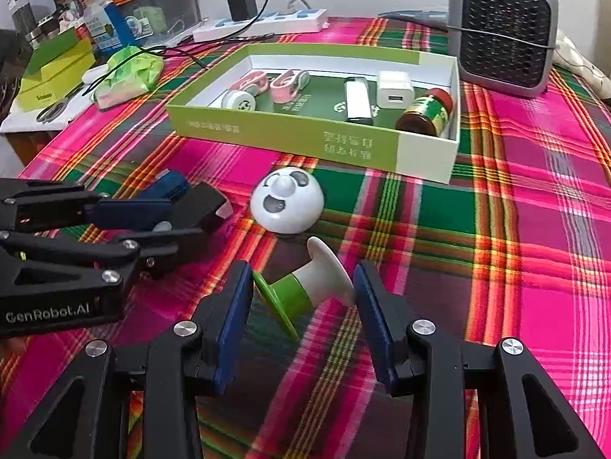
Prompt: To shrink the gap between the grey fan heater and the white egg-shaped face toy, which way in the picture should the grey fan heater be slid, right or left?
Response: left

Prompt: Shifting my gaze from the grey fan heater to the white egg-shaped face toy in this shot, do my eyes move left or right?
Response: left

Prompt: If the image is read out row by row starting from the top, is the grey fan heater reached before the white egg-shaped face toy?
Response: yes

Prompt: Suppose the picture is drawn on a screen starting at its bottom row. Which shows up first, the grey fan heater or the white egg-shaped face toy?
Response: the white egg-shaped face toy

